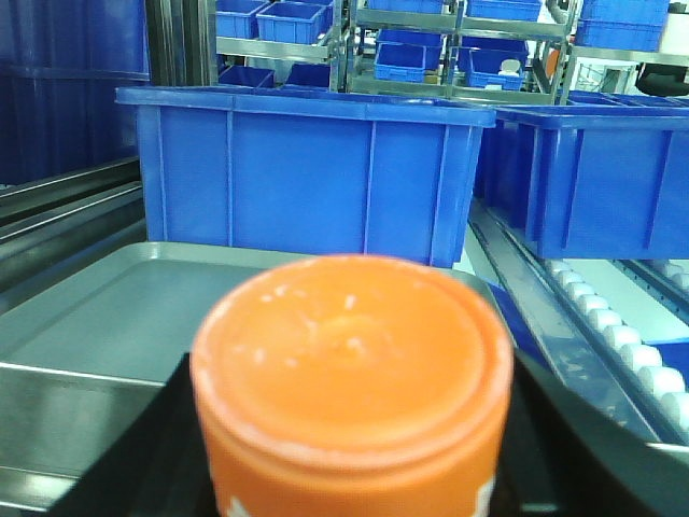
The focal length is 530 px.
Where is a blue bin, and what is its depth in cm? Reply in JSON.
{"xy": [362, 172], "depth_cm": 51.5}
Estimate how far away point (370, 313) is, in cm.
8.5
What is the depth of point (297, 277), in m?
0.09
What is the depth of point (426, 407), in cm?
6.9
